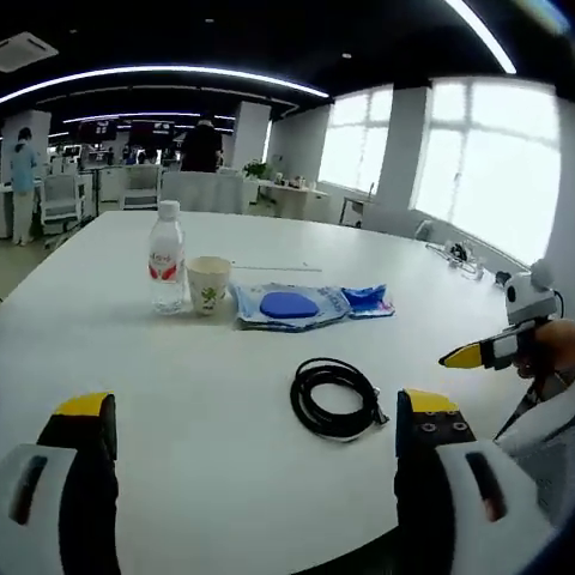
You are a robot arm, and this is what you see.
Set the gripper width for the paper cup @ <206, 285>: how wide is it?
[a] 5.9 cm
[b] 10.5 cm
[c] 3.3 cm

[a] 5.9 cm

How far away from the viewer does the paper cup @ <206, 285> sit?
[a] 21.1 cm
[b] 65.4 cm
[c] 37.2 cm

[c] 37.2 cm

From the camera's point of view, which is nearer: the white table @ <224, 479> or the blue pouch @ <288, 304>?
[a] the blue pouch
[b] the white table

[b] the white table

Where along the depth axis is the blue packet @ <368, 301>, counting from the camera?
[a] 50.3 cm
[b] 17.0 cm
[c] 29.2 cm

[a] 50.3 cm

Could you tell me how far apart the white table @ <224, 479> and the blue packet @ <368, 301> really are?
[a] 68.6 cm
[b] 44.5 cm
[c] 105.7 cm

[b] 44.5 cm

